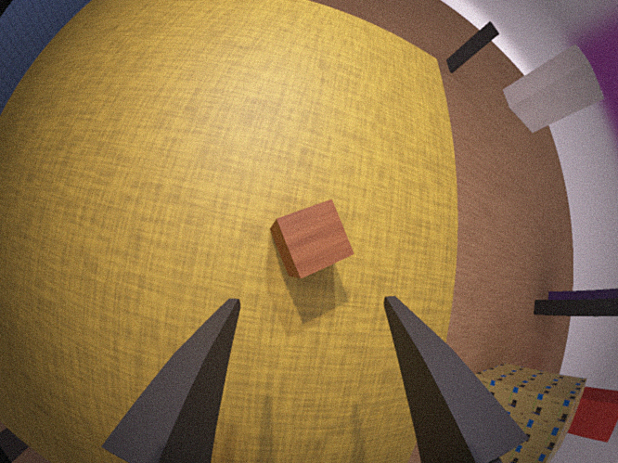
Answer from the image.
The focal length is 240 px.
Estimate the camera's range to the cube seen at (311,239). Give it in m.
About 0.171 metres
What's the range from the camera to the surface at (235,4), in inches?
About 9.5 inches
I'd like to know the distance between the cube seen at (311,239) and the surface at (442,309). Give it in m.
About 0.202 metres
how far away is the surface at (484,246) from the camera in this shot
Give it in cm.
About 123.0 centimetres
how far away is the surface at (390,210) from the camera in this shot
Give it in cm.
About 24.8 centimetres
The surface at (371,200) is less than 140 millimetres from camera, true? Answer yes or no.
No
